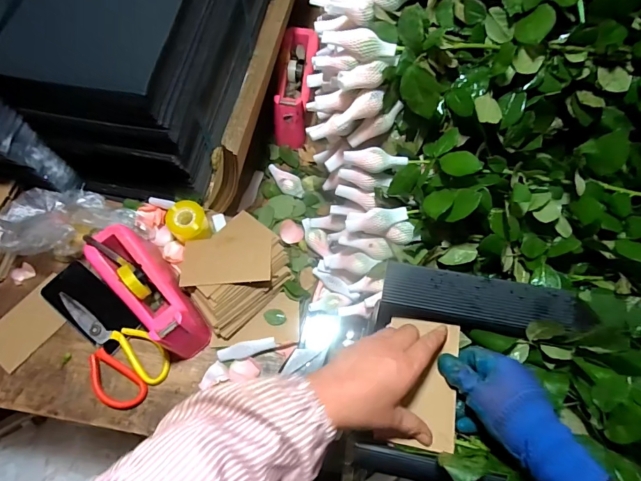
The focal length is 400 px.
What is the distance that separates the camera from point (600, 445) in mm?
416

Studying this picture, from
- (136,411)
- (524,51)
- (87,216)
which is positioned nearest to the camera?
(524,51)

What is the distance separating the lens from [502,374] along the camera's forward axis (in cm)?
39.9

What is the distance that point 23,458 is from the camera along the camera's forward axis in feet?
2.946

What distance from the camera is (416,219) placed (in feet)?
1.822

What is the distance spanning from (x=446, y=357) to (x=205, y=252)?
38.7cm

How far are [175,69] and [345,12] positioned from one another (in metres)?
0.244

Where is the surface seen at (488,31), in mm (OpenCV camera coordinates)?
(207, -258, 493)

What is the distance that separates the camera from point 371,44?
45.4cm

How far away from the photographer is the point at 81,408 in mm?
570

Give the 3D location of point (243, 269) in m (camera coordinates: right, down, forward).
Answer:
(-0.117, 0.044, 0.608)

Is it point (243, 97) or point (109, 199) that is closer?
point (243, 97)

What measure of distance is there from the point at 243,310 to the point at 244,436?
0.299 meters

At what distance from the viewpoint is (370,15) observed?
1.632ft

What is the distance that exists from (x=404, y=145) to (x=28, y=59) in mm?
556

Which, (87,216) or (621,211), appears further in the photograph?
(87,216)

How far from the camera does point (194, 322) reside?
59.3 cm

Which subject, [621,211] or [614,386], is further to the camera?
[621,211]

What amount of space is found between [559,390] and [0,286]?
794 millimetres

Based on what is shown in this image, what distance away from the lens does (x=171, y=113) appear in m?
0.549

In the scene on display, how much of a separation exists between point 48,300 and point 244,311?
311 millimetres

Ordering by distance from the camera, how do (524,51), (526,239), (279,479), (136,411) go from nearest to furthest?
(279,479)
(524,51)
(526,239)
(136,411)

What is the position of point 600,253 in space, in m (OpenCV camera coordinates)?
(0.350, 0.016, 0.498)
